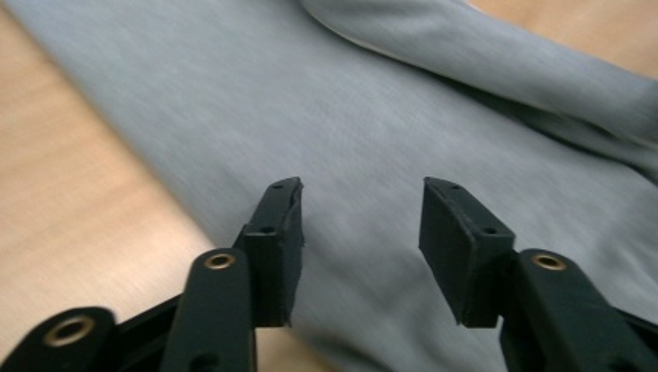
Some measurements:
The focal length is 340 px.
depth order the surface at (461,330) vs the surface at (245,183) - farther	The surface at (245,183).
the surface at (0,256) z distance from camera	12.4 cm.
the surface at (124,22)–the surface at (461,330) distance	22.6 cm.
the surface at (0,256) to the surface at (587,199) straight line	23.5 cm.
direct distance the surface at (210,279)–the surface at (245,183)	7.3 cm.
